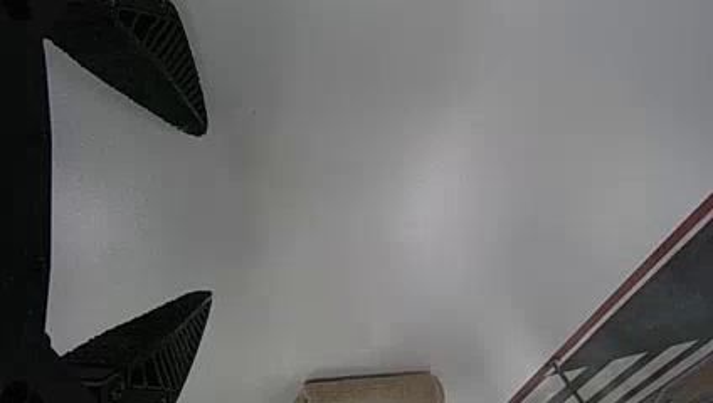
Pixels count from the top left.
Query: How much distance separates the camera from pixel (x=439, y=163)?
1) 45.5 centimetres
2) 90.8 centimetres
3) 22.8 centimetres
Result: 3) 22.8 centimetres
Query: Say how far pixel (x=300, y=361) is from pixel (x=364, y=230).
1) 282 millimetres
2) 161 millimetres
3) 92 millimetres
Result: 2) 161 millimetres
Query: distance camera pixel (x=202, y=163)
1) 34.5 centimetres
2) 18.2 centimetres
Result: 2) 18.2 centimetres
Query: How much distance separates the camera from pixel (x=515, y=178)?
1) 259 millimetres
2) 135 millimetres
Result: 1) 259 millimetres
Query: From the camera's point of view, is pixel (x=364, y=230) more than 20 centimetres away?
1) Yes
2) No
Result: 1) Yes
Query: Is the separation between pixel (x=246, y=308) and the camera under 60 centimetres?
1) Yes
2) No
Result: 1) Yes
